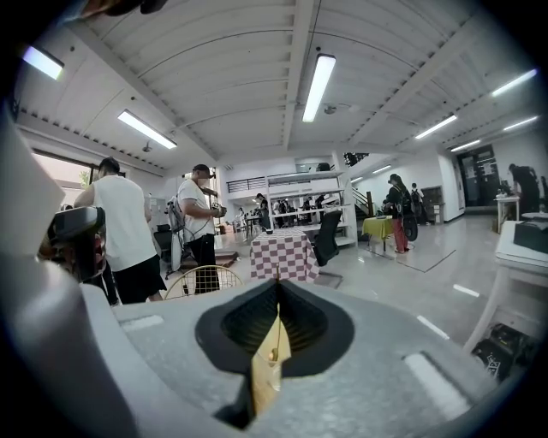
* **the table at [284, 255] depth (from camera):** 142 centimeters
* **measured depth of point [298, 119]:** 242 centimeters
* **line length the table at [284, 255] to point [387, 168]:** 551 centimeters
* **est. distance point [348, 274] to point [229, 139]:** 384 centimeters
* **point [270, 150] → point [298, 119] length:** 132 centimeters
